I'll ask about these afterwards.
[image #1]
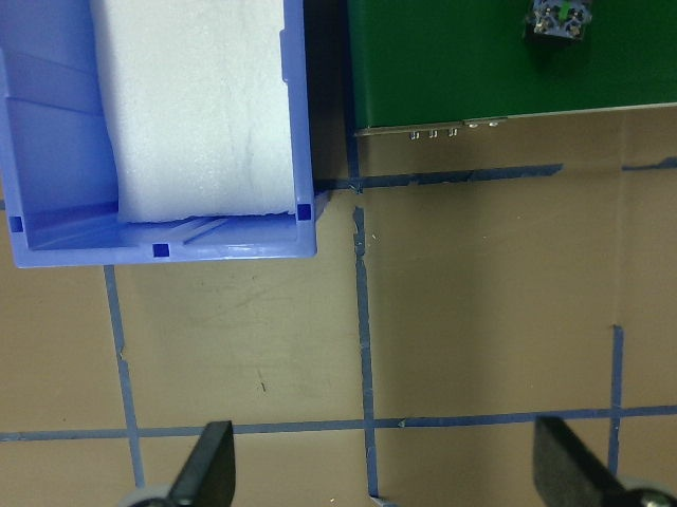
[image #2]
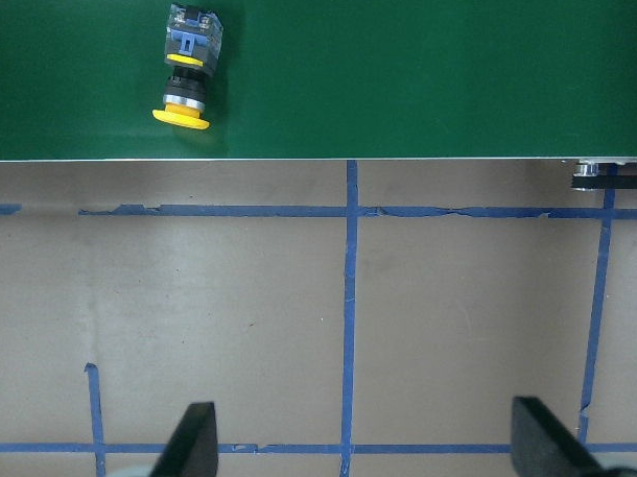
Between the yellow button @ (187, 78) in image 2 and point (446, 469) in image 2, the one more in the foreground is the yellow button @ (187, 78) in image 2.
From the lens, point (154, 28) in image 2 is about 35.2 cm away.
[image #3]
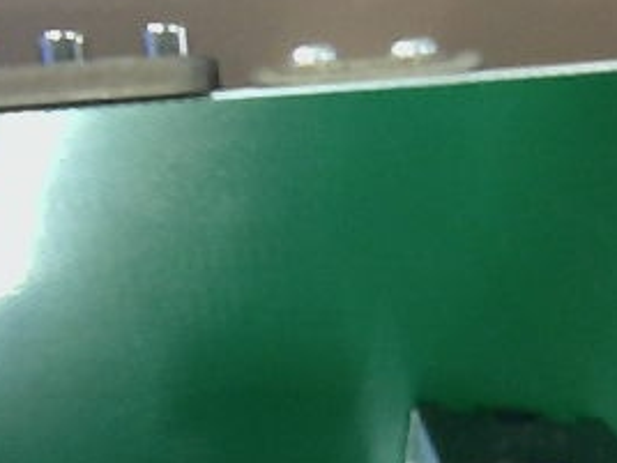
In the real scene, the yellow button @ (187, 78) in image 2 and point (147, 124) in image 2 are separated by 4.9 cm, point to point.
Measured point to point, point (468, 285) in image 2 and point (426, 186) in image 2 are 10.3 cm apart.
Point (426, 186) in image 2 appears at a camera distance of 44.2 cm.
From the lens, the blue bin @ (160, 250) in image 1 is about 31.9 cm away.
